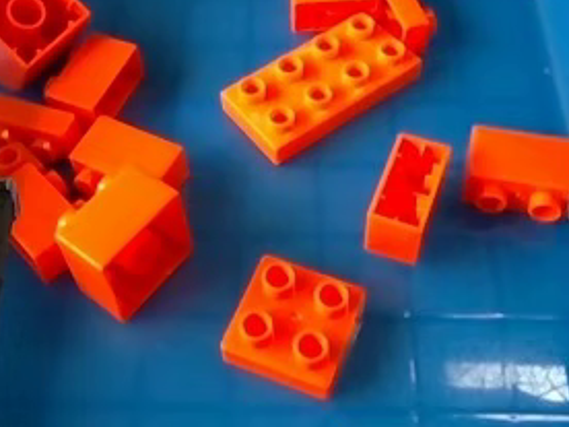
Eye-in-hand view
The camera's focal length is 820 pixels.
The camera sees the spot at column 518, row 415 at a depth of 8.0 in.
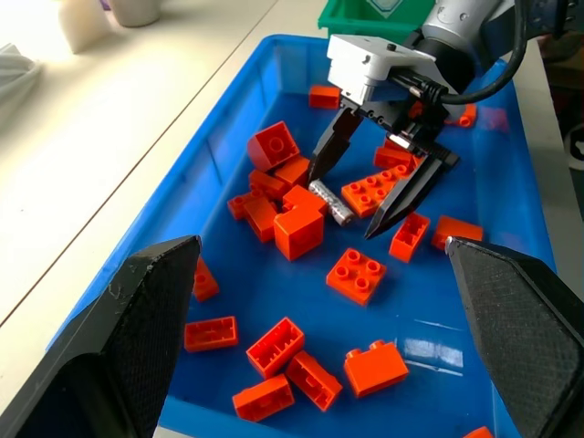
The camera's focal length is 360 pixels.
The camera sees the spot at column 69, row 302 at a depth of 9.1 in.
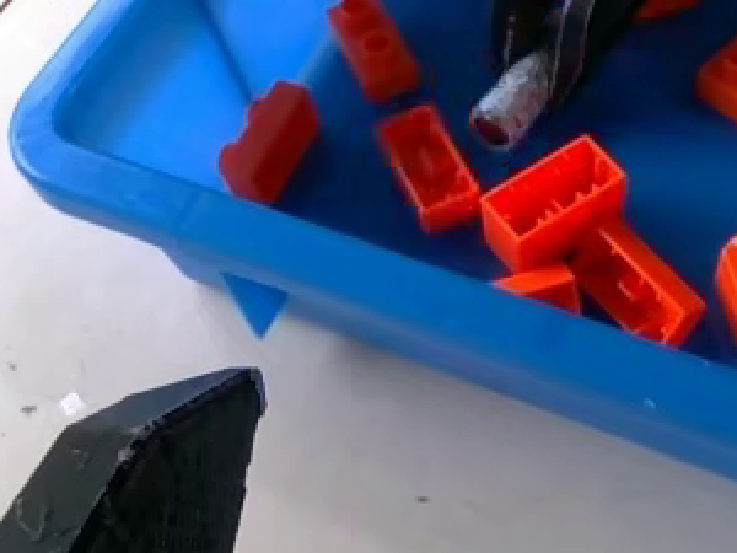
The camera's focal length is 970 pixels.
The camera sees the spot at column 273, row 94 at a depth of 9.3 in.
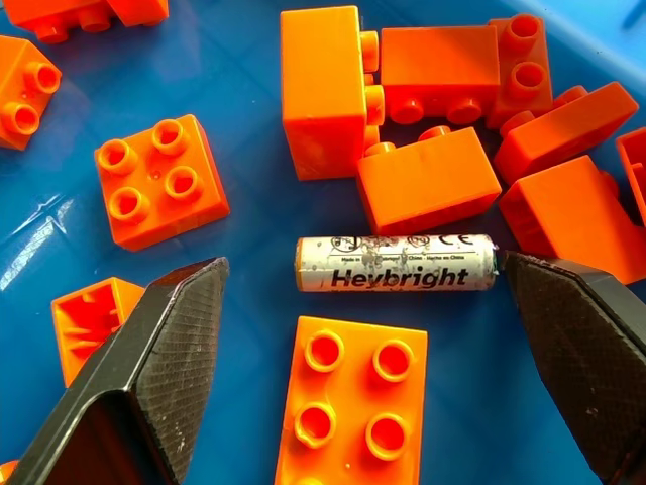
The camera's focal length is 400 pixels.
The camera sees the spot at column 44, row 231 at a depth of 4.9 in.
